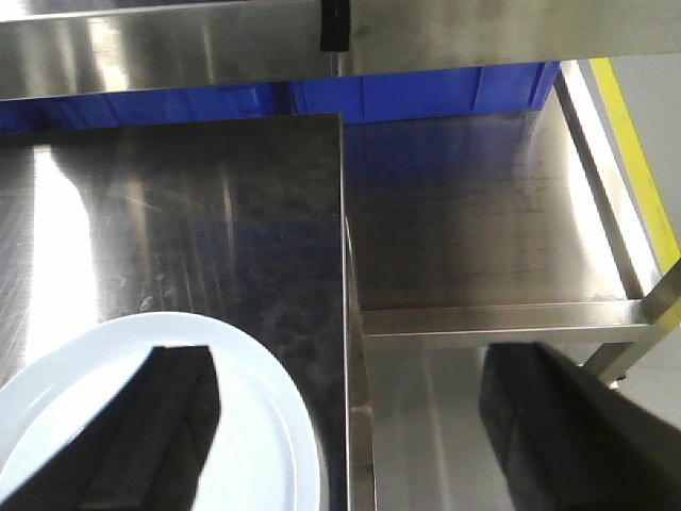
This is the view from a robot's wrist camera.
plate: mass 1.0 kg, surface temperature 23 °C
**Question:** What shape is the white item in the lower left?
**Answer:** It looks round, though part of it is cut off by the photo's edge.

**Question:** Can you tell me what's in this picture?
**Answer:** A white plate sits on a shiny metal table, with a metal shelf below, something blue in the background and two blurry dark gripper fingers at the bottom.

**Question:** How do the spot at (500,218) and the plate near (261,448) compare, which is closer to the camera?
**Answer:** the plate near (261,448)

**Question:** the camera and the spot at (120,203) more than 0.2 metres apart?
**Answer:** yes

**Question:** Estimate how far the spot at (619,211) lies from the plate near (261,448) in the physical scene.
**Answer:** 0.750 metres

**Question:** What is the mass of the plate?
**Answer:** The plate's mass is 1.0 kg.

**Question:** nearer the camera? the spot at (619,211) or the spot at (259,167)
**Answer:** the spot at (259,167)

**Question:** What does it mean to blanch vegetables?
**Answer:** Boil them briefly, then chill in ice water.

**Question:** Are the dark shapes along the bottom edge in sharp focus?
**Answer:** No, they are blurry, while the metal surfaces behind them are much clearer.

